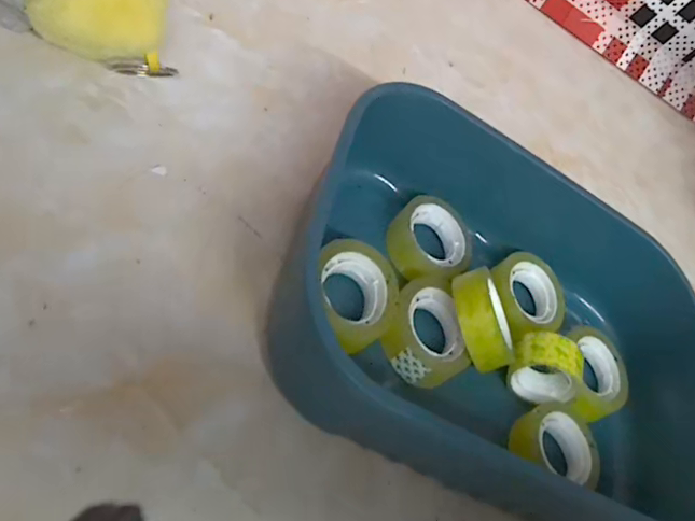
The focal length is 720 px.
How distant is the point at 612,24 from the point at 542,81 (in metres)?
0.161

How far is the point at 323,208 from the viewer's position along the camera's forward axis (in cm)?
30.5

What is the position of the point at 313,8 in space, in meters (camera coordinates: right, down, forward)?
(-0.020, -0.152, 0.456)

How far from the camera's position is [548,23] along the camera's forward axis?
1.985 feet

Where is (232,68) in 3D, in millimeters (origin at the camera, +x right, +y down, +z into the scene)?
(-60, -100, 402)

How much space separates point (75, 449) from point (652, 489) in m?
0.290

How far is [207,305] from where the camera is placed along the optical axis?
0.339 m

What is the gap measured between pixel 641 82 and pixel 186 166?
52.2 cm

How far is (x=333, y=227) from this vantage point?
1.273 feet

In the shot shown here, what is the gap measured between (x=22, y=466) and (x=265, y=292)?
0.373 feet

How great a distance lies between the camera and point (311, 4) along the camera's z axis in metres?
0.457

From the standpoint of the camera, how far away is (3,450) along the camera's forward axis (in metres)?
0.283

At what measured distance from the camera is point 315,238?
298 mm

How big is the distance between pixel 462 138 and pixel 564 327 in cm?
13.6

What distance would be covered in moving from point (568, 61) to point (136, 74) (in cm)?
38.2

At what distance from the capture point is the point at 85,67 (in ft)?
1.171

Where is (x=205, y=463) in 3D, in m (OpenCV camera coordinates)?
(-0.051, 0.070, 0.312)

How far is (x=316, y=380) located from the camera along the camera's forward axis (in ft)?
1.009
